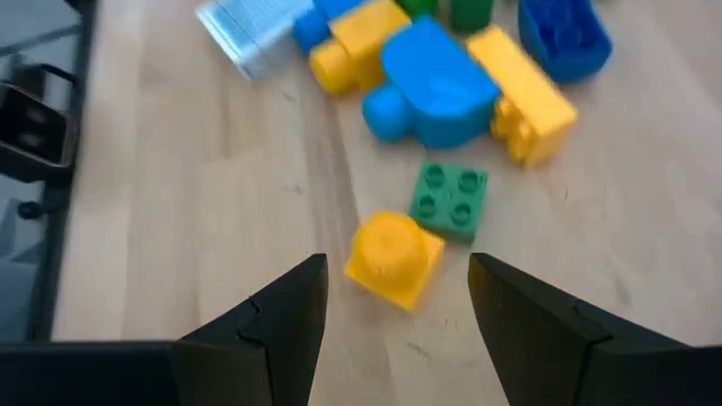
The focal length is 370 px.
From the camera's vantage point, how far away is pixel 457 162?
0.194 meters

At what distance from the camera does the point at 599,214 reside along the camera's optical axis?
0.170 m

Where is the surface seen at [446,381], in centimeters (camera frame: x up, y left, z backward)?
(-7.7, -3.6, -15.8)

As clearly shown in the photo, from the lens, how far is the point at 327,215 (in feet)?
0.650

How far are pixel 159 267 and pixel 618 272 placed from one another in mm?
236

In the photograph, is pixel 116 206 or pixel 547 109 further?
pixel 116 206

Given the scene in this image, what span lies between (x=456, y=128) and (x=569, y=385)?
0.136 meters

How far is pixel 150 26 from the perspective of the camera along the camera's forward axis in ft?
0.951

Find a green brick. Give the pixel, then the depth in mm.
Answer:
(450,197), 166 mm

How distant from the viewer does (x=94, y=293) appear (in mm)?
210

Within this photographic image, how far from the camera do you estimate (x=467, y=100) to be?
6.73 inches

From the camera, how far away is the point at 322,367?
17.1cm

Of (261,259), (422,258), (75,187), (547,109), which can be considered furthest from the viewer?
(75,187)

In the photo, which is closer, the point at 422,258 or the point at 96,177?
the point at 422,258

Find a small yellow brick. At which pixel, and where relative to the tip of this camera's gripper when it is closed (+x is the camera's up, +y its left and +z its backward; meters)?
(393,259), offset (0.000, 0.000, -0.015)

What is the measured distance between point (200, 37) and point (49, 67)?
11.8 cm

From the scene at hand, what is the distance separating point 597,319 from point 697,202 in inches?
5.90

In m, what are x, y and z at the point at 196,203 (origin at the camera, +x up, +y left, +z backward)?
(0.001, 0.100, -0.219)

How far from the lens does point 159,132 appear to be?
24.6 centimetres
